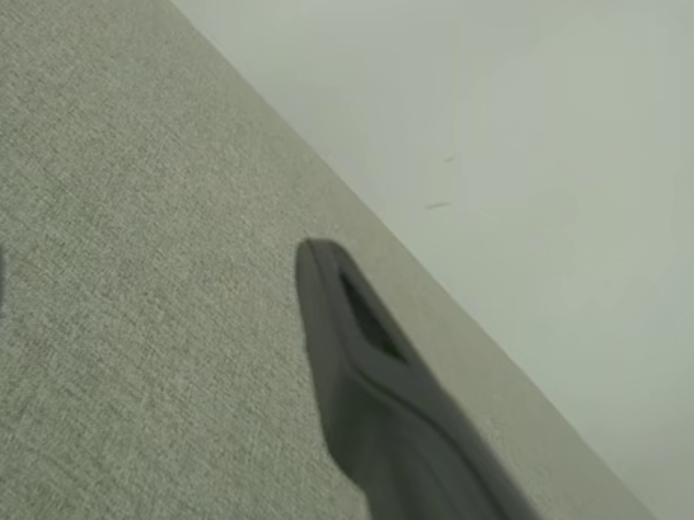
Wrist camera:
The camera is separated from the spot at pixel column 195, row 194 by 28.1 cm.
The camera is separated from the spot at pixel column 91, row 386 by 19.2 cm.
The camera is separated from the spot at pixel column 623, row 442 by 85.6 cm.
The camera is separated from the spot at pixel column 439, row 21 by 59.2 cm.
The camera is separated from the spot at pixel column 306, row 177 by 40.4 cm.
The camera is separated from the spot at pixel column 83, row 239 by 21.4 cm.
